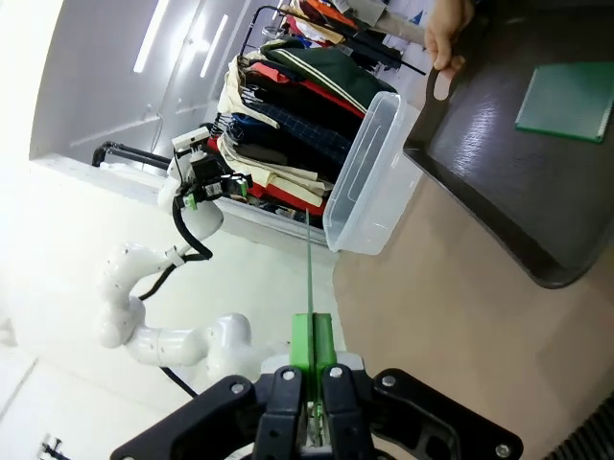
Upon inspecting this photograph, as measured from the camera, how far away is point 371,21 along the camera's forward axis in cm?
257.2

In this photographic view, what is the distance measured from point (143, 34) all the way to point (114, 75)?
51.3cm

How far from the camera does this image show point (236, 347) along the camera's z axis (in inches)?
33.87

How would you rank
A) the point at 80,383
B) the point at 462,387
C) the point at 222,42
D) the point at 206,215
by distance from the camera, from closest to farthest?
the point at 462,387, the point at 206,215, the point at 80,383, the point at 222,42

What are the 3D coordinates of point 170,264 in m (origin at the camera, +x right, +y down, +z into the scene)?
(-0.365, 0.071, 0.870)

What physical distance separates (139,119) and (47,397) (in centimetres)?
294.9

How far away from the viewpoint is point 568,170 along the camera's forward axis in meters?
0.24

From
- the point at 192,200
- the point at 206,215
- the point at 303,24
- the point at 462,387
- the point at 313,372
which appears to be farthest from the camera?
the point at 303,24

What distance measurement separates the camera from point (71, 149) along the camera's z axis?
7.028 feet

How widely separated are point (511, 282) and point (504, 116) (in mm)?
194

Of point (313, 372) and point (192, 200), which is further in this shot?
point (192, 200)

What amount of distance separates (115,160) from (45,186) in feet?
1.85

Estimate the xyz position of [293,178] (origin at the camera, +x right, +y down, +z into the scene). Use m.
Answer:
(-0.082, -0.334, 1.916)

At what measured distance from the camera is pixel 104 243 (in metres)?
1.91

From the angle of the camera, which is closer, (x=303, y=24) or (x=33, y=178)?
(x=33, y=178)

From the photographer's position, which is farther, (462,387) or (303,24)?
(303,24)

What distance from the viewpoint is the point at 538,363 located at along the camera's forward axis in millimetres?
258

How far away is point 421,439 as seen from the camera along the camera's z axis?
9.7cm

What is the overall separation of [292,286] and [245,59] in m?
1.35

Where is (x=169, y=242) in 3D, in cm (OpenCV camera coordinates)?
(-81.2, 2.7, 192.4)

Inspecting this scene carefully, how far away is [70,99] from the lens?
1.87 metres

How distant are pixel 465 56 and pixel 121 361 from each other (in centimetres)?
286.0

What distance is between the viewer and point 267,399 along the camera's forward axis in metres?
0.11
